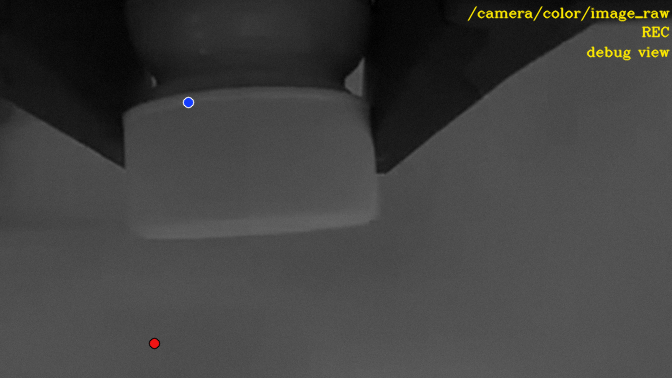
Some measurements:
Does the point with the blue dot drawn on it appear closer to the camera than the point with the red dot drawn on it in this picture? yes
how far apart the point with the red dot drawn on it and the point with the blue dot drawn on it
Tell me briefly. 21 cm
